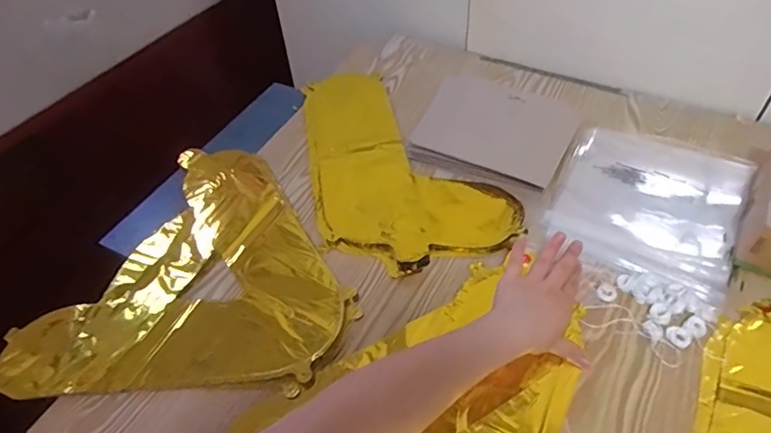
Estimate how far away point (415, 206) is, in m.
0.71
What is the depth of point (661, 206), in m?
0.64
